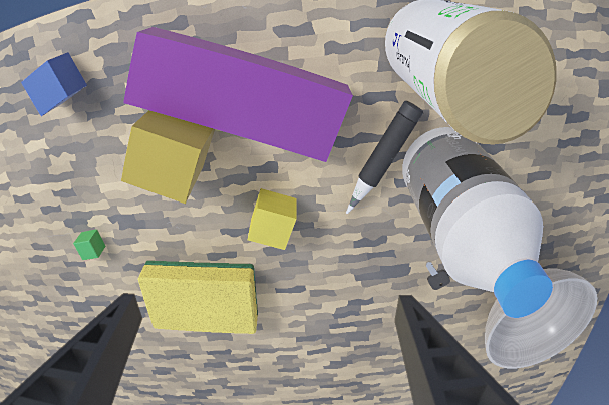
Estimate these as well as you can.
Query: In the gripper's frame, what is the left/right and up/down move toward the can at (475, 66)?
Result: To line the gripper up with the can at (475, 66), it should move 8.7 centimeters to the right and 5.0 centimeters up.
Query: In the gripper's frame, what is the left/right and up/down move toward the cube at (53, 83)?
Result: To line the gripper up with the cube at (53, 83), it should move 17.0 centimeters to the left and 3.6 centimeters up.
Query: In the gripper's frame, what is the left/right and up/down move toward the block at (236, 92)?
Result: To line the gripper up with the block at (236, 92), it should move 3.3 centimeters to the left and 1.8 centimeters up.
